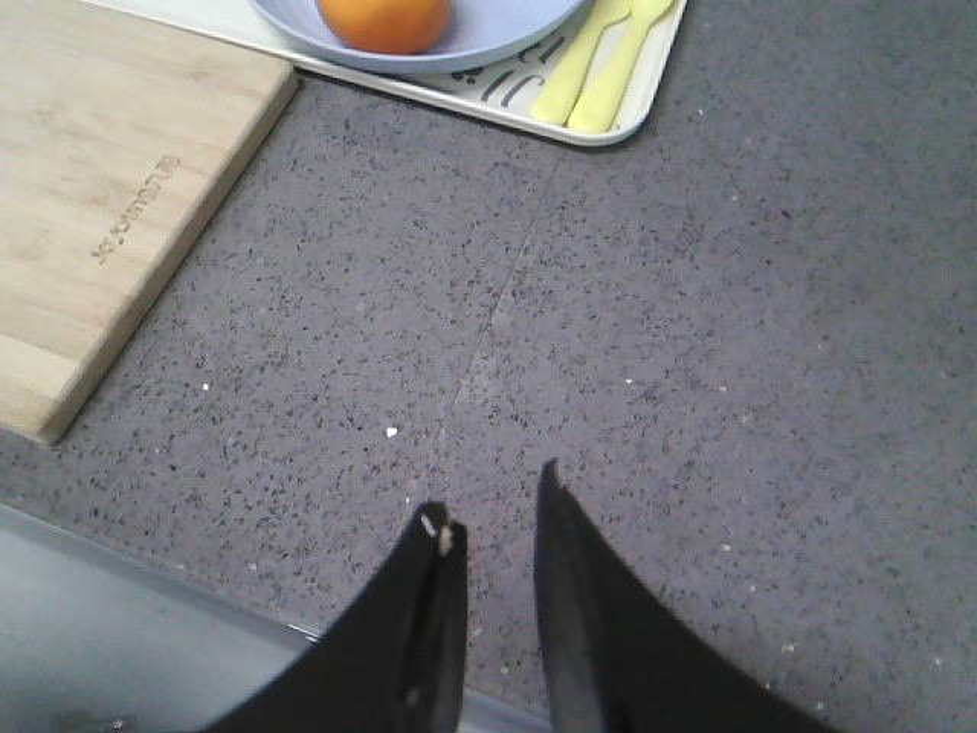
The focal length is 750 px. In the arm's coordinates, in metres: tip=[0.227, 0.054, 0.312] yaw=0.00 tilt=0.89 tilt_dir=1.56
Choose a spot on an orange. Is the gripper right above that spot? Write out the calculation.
Orange: at (385, 26)
Where the gripper would land: (496, 699)
Offset right in the image ≈ -0.053 m
Offset up in the image ≈ 0.315 m
Image right, in the arm's axes = (cos(yaw), sin(yaw)) = (cos(0.00), sin(0.00)) = (1.000, 0.000)
Image up, in the arm's axes = (-sin(yaw), cos(yaw)) = (0.000, 1.000)
Move = offset right * image right + offset up * image up = -0.053 * (1.000, 0.000) + 0.315 * (0.000, 1.000) = (-0.053, 0.315) m
Target = tip + move = (0.227, 0.054) + (-0.053, 0.315) = (0.174, 0.369) m
Length of the move = sqrt((-0.053)^2 + 0.315^2) = 0.319 m
Lined up (within 0.02 m)? 0.319 >= 0.02, so no
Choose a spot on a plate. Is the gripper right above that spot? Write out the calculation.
Plate: at (486, 31)
Where the gripper would land: (496, 699)
Offset right in the image ≈ 0.000 m
Offset up in the image ≈ 0.361 m
Image right, in the arm's axes = (cos(yaw), sin(yaw)) = (cos(0.00), sin(0.00)) = (1.000, 0.000)
Image up, in the arm's axes = (-sin(yaw), cos(yaw)) = (0.000, 1.000)
Move = offset right * image right + offset up * image up = 0.000 * (1.000, 0.000) + 0.361 * (0.000, 1.000) = (0.000, 0.361) m
Target = tip + move = (0.227, 0.054) + (0.000, 0.361) = (0.227, 0.415) m
Length of the move = sqrt(0.000^2 + 0.361^2) = 0.361 m
Lined up (within 0.02 m)? 0.361 >= 0.02, so no
